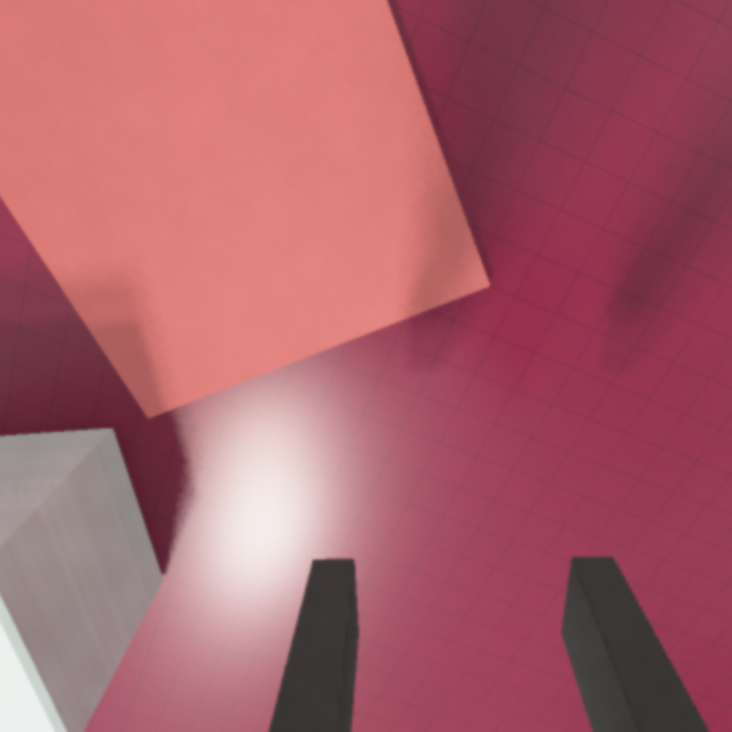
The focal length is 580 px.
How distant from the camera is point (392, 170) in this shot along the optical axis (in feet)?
0.39

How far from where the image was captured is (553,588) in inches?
6.41

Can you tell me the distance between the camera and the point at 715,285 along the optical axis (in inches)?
4.92

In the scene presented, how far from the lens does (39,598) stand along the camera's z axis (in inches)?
4.66

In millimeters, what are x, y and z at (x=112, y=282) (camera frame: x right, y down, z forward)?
(-56, -19, 132)

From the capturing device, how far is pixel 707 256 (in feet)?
0.40

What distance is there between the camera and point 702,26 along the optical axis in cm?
10.6

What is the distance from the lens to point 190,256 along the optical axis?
0.13m

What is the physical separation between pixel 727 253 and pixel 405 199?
0.234ft

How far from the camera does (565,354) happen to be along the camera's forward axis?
0.440 feet

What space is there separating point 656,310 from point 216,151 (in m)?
0.10

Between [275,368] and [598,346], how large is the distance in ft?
0.25

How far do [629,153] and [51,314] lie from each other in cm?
13.3

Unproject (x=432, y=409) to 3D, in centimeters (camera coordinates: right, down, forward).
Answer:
(1.7, 1.1, 14.2)
